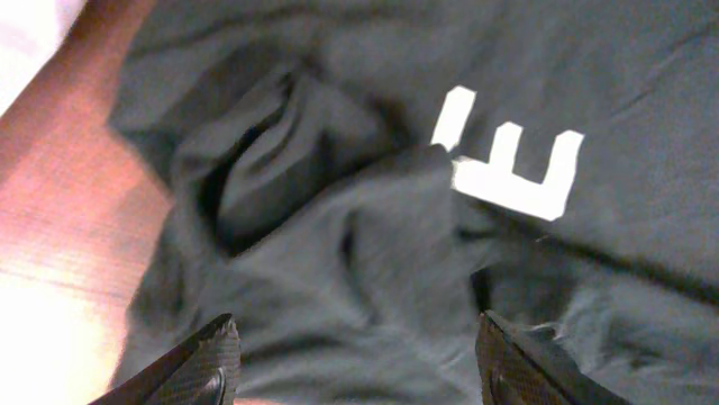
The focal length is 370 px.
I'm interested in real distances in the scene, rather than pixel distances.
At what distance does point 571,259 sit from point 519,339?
0.545 ft

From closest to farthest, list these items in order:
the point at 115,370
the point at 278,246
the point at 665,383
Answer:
the point at 278,246, the point at 115,370, the point at 665,383

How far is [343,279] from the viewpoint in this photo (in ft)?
0.55

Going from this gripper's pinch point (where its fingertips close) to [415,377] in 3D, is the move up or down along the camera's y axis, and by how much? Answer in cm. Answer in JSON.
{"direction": "down", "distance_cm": 6.7}

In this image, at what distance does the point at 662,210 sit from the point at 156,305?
0.958 feet

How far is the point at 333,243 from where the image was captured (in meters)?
0.17

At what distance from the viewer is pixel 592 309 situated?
0.22 m

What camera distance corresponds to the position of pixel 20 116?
0.510 ft

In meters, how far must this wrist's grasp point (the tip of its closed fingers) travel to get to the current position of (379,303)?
0.08

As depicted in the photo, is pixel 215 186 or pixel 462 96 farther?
pixel 462 96

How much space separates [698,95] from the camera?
21.6 cm

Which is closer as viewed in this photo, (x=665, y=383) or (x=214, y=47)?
(x=214, y=47)

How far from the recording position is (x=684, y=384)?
25.1 centimetres

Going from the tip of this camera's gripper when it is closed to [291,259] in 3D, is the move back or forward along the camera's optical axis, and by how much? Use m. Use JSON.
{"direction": "forward", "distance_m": 0.067}

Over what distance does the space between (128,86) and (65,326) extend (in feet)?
0.39

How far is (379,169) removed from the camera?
16.7cm

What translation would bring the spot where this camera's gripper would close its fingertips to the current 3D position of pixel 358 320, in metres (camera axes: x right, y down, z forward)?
(0.000, 0.023, 0.081)

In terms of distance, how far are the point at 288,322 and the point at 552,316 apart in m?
0.14

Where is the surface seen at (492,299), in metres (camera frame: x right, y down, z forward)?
(0.073, 0.054, 0.202)

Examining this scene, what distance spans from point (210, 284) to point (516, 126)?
0.579ft

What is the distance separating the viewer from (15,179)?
0.522ft

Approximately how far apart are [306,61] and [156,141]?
79 millimetres

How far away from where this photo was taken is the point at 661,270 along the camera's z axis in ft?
0.76

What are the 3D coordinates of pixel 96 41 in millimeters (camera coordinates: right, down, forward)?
(-115, -70, 156)

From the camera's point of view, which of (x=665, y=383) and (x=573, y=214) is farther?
(x=665, y=383)

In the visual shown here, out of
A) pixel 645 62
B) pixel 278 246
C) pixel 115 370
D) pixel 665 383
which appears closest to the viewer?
pixel 278 246

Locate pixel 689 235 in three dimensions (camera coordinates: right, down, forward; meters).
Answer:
(0.211, 0.021, 0.232)
